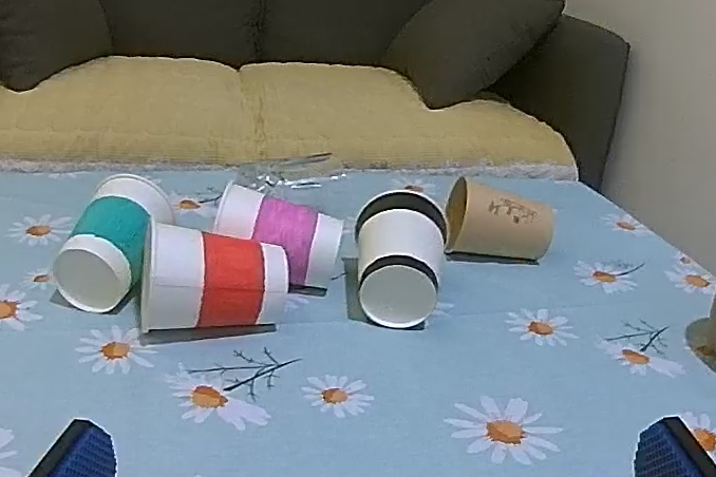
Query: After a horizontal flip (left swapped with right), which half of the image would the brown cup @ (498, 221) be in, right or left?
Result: Left
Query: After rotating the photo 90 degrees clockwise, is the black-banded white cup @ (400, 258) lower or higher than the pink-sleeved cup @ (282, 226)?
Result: Lower
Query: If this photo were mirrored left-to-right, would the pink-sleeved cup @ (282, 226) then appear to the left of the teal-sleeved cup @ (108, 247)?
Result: Yes
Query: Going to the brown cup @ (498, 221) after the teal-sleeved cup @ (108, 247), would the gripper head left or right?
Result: Right
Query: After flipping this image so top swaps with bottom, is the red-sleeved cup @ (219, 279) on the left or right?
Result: Left
